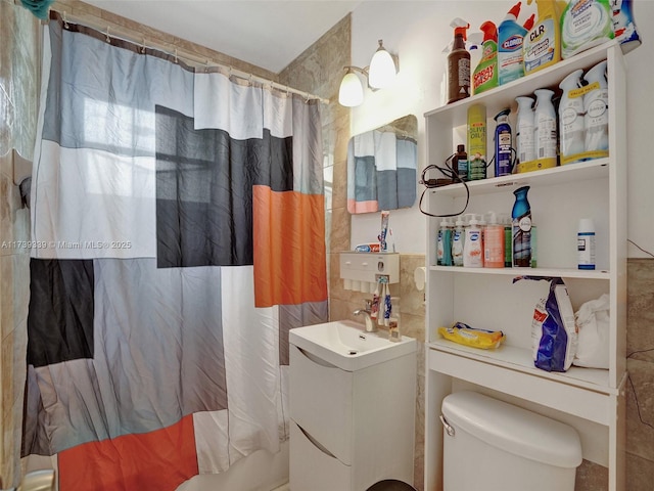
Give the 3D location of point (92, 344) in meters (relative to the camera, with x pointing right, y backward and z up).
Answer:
(-0.95, -1.27, -0.40)

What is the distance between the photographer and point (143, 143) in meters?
1.38

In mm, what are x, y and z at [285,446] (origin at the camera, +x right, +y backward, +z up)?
(-233, -1764, -1131)

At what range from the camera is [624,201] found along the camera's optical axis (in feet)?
2.73

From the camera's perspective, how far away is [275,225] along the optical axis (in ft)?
5.65

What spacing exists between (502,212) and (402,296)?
567mm

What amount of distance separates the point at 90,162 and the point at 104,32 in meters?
0.57

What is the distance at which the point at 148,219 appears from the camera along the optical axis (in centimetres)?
140

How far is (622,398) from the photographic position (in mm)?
819

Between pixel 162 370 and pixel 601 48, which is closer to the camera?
pixel 601 48

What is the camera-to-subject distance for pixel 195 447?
57.9 inches

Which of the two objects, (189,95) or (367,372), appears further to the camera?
(189,95)

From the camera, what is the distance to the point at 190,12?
1.74 m

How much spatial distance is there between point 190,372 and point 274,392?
0.45m

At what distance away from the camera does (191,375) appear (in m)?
1.48

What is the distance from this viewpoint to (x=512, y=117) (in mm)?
1062

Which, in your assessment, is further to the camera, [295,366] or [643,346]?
[295,366]

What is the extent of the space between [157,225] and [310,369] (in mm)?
935

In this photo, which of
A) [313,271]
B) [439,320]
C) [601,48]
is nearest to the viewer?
[601,48]

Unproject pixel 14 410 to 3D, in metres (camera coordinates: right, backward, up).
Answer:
(-0.96, -0.97, -0.51)

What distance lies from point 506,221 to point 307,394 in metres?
1.06

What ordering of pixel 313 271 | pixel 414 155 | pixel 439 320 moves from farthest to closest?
1. pixel 313 271
2. pixel 414 155
3. pixel 439 320

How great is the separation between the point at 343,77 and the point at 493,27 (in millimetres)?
834
